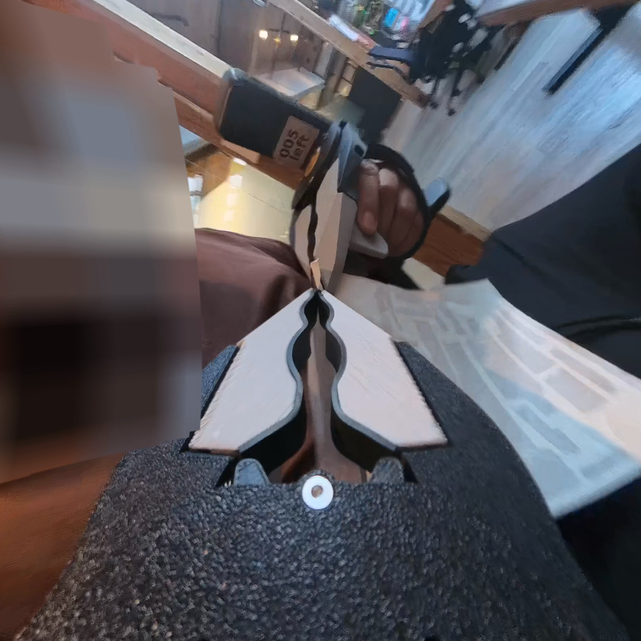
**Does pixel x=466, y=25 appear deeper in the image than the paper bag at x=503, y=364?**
Yep.

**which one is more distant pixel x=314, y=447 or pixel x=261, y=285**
Pixel x=261, y=285.

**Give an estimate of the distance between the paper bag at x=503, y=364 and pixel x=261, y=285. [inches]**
8.9 inches.

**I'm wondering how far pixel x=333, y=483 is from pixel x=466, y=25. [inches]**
173.8 inches.

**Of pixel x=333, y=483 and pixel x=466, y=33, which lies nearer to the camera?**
Pixel x=333, y=483.

